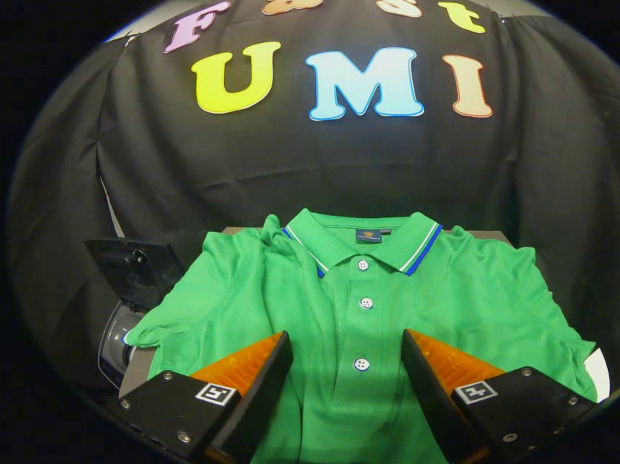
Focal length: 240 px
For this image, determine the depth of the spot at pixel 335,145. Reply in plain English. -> The camera is separated from the spot at pixel 335,145 by 0.682m.
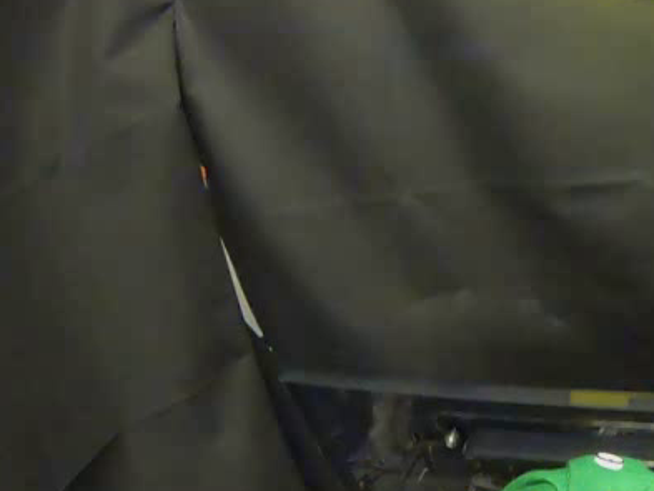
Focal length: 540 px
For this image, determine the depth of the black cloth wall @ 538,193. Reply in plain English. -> The camera is separated from the black cloth wall @ 538,193 by 0.642m.
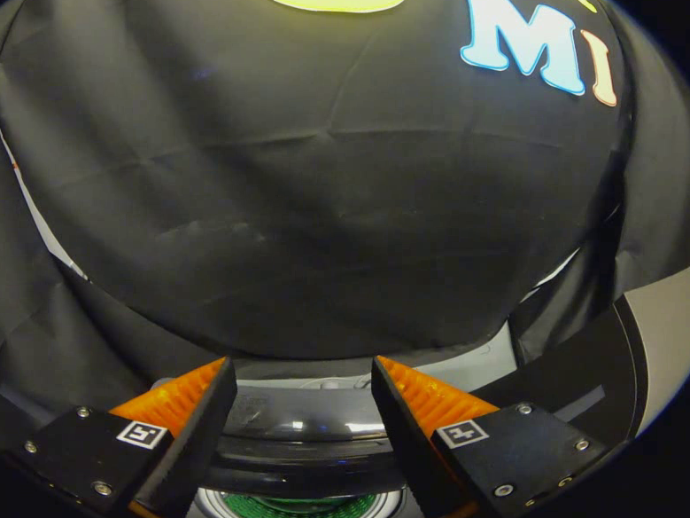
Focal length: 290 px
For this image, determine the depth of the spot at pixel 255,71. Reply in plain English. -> The camera is separated from the spot at pixel 255,71 by 0.340m.
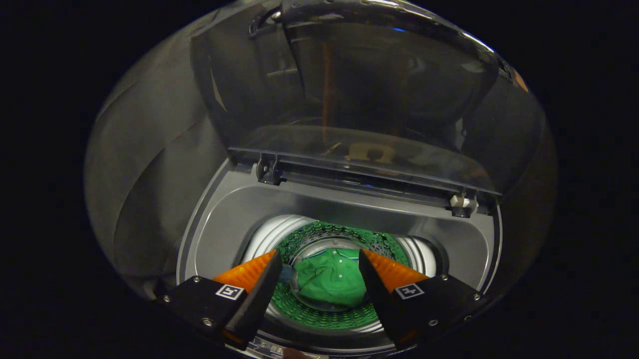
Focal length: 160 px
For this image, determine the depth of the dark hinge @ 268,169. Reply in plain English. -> The camera is separated from the dark hinge @ 268,169 by 0.198m.
